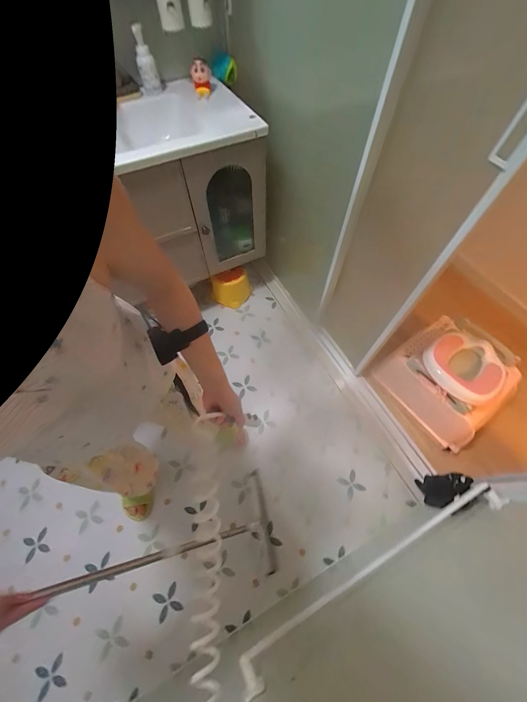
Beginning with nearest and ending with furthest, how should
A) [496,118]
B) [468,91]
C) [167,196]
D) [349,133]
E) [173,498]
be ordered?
[468,91] → [496,118] → [349,133] → [167,196] → [173,498]

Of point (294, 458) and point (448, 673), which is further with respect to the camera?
point (294, 458)

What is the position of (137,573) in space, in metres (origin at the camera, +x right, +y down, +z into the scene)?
(-0.459, 0.815, 0.992)

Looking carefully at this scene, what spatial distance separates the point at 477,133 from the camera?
0.530 m

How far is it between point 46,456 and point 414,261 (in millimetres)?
1359

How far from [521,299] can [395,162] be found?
3.223 feet

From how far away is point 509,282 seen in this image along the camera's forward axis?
4.014ft

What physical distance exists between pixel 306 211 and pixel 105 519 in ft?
5.069

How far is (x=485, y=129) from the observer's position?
51.5cm

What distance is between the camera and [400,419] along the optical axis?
1.248 metres

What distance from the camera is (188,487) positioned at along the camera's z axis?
1111 mm

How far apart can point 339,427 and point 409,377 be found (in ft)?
1.198

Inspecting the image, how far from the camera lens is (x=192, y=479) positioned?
3.678ft

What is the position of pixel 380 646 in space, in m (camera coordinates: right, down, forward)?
(0.248, 0.627, 0.576)

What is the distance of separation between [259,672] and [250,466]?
594 millimetres

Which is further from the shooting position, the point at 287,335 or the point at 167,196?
the point at 287,335

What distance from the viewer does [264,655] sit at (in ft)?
2.075

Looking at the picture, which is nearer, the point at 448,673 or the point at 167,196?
the point at 448,673

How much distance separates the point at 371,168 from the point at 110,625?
1769mm

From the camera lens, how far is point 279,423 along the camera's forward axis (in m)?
1.234

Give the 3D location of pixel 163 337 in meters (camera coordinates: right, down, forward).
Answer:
(-0.185, -0.026, 0.501)

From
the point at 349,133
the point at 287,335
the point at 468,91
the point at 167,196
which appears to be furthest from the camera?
the point at 287,335

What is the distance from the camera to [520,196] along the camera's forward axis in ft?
2.898
